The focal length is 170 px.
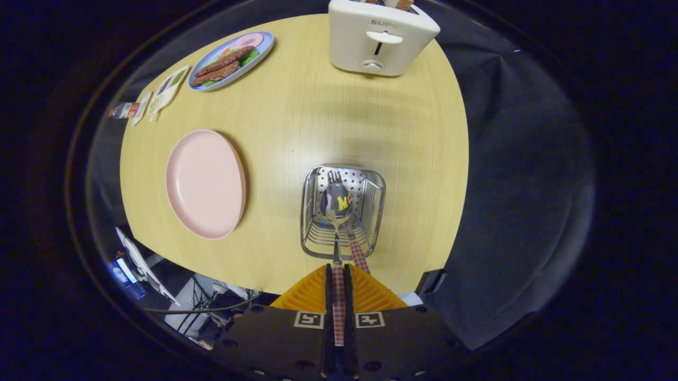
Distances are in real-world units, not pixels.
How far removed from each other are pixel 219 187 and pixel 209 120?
0.15 meters

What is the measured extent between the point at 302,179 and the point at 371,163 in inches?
4.23

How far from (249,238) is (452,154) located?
0.41m

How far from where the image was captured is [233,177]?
23.6cm

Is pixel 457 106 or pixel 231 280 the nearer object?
pixel 457 106

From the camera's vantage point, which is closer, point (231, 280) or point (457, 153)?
point (457, 153)

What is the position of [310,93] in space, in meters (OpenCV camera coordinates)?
(-0.053, -0.183, 0.220)

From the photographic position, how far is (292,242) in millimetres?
275

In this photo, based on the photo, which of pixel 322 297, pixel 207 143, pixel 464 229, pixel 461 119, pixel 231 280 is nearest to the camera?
pixel 322 297

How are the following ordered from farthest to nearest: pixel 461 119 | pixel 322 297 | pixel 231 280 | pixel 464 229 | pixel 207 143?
pixel 464 229
pixel 231 280
pixel 461 119
pixel 207 143
pixel 322 297

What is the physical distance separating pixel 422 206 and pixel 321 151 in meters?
0.20

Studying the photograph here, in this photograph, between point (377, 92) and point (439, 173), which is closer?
point (377, 92)

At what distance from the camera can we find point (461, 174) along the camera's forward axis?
0.853 ft

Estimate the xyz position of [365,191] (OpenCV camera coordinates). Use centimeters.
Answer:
(3.2, -0.4, 24.9)

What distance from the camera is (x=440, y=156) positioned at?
25.2 cm

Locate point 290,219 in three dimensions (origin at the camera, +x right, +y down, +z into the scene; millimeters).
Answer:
(-87, 48, 266)

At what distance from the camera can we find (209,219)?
249 millimetres

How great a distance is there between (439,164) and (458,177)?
2.14 inches

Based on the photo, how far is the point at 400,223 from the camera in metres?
0.28

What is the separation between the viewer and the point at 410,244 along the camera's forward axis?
28.6cm

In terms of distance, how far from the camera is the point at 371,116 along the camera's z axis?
23.4cm

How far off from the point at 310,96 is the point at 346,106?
6.2cm

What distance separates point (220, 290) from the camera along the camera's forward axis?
2.747ft
